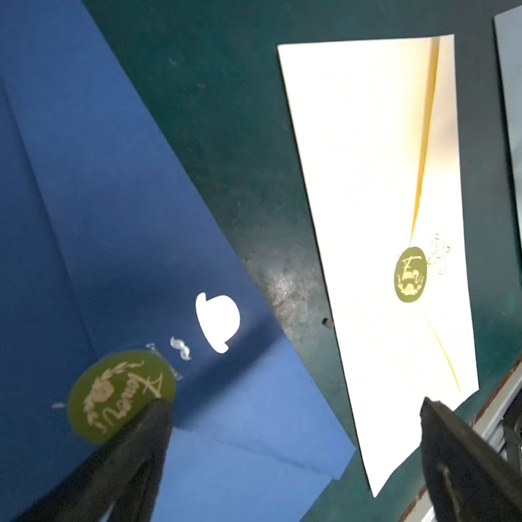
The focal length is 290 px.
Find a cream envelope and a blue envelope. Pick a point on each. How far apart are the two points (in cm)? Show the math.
Cream envelope: pixel (369, 93), depth ≈ 13.6 cm
Blue envelope: pixel (59, 249), depth ≈ 8.4 cm
Offset in the image plane ≈ 12.2 cm
Depth offset = 13.6 - 8.4 = 5.2 cm
Straight-line distance = √(offset in the image plane² + depth offset²) = √(12.2² + 5.2²) = 13.3 cm
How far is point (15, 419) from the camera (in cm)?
8.3
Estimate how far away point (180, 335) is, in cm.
10.4
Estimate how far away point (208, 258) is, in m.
0.106
